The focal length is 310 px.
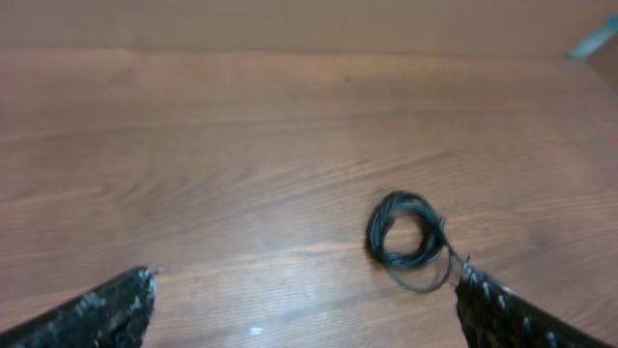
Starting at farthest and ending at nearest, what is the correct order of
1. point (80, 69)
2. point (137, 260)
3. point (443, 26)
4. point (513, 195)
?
point (443, 26), point (513, 195), point (80, 69), point (137, 260)

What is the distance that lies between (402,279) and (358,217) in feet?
0.325

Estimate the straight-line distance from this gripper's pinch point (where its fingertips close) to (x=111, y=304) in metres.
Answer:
0.051

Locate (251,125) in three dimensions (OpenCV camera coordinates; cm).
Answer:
(-8.9, -7.5, 47.9)

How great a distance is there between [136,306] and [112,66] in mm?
508

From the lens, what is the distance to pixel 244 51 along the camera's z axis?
1.837ft

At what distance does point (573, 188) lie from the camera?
57.5 centimetres

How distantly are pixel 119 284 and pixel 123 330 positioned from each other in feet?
0.045

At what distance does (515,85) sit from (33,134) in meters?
0.891

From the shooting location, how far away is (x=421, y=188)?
0.493 meters

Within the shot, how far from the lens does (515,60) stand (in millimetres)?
768

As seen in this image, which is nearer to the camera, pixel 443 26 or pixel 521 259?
pixel 521 259

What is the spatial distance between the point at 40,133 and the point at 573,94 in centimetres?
105.1

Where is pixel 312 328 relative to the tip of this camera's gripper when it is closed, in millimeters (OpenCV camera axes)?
(4, 140, 258)

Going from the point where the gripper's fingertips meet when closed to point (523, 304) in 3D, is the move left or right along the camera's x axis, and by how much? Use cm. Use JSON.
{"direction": "right", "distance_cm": 5.0}

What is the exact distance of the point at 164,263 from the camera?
1.157 feet

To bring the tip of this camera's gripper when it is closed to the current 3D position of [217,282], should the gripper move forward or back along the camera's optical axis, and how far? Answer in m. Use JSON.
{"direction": "forward", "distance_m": 0.260}

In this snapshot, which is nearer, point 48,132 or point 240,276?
point 240,276

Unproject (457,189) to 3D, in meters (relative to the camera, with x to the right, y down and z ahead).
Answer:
(0.239, 0.025, 0.509)

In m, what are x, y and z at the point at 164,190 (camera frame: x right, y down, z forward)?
(-0.184, 0.021, 0.396)

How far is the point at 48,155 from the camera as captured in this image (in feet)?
1.262

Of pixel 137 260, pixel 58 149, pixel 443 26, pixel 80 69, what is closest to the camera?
pixel 137 260

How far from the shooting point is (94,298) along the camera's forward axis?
0.071 m

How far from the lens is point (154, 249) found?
0.357 metres

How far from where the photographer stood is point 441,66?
681 millimetres

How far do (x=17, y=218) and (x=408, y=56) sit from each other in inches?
27.32
